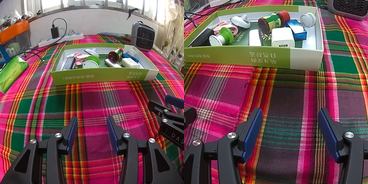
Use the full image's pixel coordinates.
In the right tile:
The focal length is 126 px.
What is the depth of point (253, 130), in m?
0.09
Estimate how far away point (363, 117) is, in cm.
11.9
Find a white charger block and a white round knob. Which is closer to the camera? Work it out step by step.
White charger block: pixel (282, 38), depth ≈ 17.0 cm
White round knob: pixel (307, 19), depth ≈ 21.3 cm
Compare the depths: 17.0 < 21.3
Closer to the camera: white charger block
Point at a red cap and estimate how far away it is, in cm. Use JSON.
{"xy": [284, 16], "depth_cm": 20.9}
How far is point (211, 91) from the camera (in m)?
0.14
